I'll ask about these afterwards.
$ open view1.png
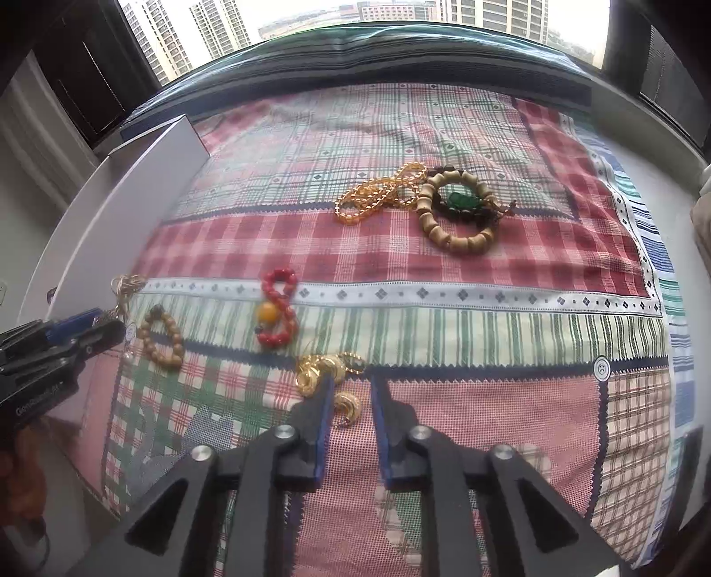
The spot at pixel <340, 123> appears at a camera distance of 33cm.
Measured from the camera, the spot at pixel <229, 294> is 24cm away.
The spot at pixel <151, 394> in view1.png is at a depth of 21cm.
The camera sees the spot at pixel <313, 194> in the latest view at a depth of 28cm.
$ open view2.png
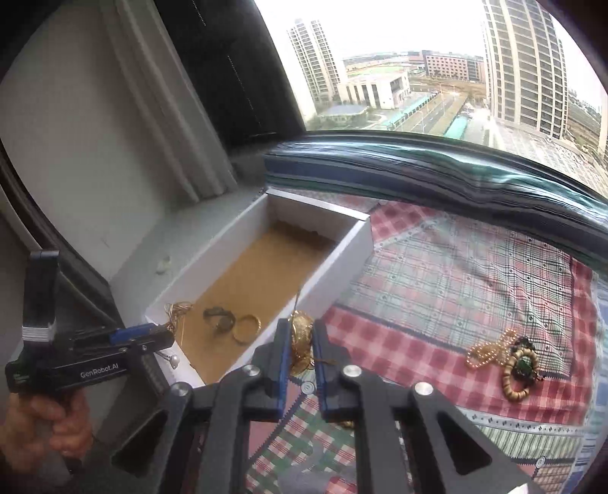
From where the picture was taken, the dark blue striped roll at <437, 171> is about 46cm away.
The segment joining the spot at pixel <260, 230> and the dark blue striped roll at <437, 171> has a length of 49cm.
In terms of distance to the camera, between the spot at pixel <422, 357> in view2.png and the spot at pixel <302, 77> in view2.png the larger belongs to the spot at pixel <302, 77> in view2.png.
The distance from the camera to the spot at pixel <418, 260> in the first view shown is 22cm.
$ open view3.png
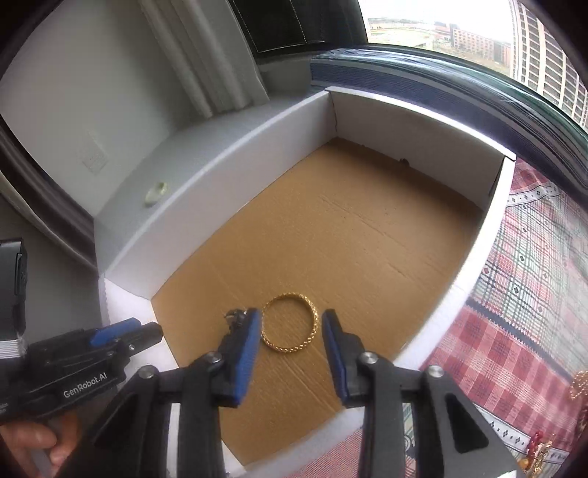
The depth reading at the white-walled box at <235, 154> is 28cm.
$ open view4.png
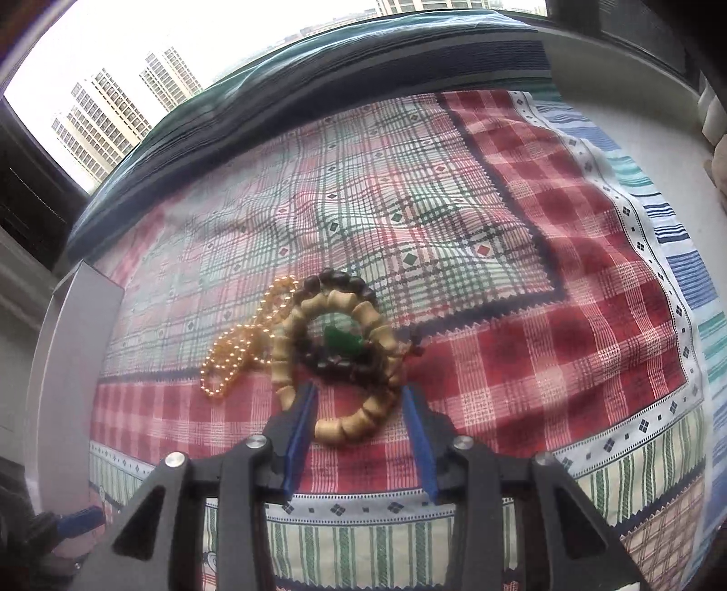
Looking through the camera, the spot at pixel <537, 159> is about 19cm away.
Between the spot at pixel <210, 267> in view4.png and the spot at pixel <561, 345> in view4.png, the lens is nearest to the spot at pixel <561, 345> in view4.png.
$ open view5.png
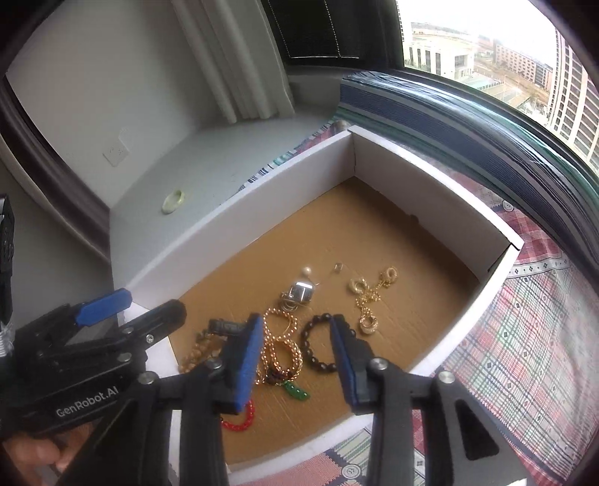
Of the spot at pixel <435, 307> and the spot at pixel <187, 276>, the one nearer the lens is the spot at pixel <435, 307>.
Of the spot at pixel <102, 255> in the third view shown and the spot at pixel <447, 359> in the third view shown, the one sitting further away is the spot at pixel <102, 255> in the third view shown.
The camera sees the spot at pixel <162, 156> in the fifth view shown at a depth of 75cm.
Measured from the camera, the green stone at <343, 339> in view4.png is 17cm away.
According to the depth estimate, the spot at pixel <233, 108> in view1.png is 42cm from the camera.
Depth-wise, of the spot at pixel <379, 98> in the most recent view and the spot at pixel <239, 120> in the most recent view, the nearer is the spot at pixel <379, 98> in the most recent view.
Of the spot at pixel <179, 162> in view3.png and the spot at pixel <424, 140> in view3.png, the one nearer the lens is the spot at pixel <424, 140> in view3.png.
